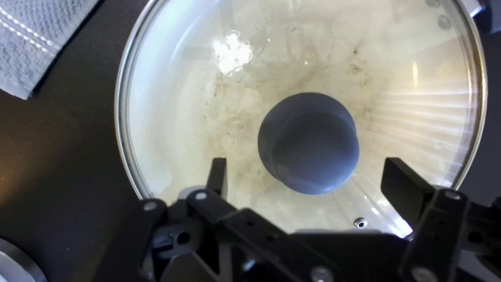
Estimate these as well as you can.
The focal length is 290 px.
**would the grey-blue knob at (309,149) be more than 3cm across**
Yes

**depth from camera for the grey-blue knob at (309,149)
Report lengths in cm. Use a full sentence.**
Looking through the camera, the grey-blue knob at (309,149) is about 16.8cm away.

